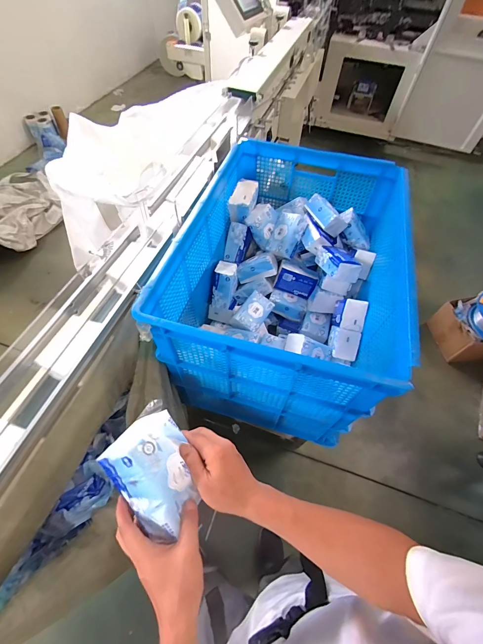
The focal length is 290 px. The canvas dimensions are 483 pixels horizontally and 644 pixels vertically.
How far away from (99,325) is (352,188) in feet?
3.233

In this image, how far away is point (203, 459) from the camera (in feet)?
1.284

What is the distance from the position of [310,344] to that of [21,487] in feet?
2.420

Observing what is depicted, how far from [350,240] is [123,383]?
3.057 feet

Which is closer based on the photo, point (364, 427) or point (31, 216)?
point (364, 427)

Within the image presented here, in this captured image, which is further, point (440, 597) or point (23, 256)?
point (23, 256)

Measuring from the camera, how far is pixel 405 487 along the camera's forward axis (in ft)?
4.840

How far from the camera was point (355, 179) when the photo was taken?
1.065 m

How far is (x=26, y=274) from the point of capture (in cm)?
216.9

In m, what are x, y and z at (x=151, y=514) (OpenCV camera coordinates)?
(-0.110, 0.236, 0.359)

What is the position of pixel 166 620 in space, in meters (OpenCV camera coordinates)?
(-0.078, 0.310, 0.305)

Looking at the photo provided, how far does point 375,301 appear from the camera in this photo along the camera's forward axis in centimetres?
83.2

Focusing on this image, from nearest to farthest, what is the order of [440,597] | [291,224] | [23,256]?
1. [440,597]
2. [291,224]
3. [23,256]

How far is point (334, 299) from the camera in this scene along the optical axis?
1.029m

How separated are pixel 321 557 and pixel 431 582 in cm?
11.8

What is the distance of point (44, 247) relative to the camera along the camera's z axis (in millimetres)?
2294

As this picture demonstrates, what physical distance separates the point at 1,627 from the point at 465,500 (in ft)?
6.229

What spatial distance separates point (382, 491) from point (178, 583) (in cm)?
143.9

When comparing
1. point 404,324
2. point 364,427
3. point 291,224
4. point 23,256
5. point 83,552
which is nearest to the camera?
point 404,324

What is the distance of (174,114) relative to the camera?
198.9cm

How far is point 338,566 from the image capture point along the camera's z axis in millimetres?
361

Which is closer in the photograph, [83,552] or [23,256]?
[83,552]

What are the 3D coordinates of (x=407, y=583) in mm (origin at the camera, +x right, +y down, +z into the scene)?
(183, 288, 323)
